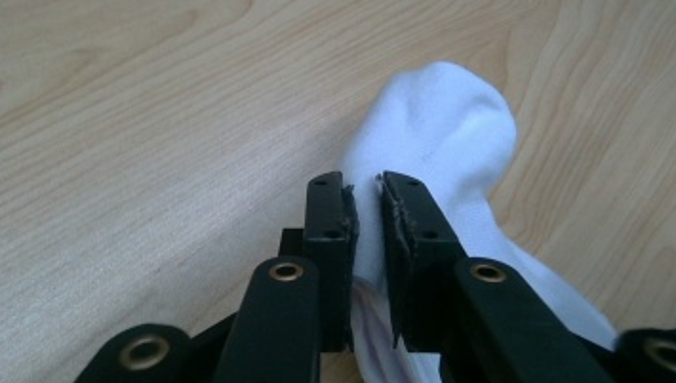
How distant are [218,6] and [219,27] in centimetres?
1.4

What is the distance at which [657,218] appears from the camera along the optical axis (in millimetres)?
208

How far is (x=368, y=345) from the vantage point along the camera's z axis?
0.101m

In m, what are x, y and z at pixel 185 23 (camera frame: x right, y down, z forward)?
(-0.068, -0.075, 0.179)

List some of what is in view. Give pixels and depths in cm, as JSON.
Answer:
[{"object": "sock", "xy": [437, 126], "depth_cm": 12.8}]

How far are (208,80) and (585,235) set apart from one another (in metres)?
0.177

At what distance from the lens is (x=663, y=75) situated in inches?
11.15

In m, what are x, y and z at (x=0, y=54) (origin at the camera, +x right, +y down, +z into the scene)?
(-0.124, -0.050, 0.145)

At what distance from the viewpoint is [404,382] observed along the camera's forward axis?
0.103 metres

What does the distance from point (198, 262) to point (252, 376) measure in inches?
3.48

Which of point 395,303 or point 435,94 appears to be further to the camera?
point 435,94

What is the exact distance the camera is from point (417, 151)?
0.397 feet

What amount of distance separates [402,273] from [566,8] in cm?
29.5

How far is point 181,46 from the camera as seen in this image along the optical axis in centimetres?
17.2

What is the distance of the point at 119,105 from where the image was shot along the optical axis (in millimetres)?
150

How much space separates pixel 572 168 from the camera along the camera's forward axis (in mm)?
208

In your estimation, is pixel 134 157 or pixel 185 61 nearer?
pixel 134 157

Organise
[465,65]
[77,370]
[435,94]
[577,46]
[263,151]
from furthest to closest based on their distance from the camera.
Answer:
[577,46] → [465,65] → [263,151] → [435,94] → [77,370]
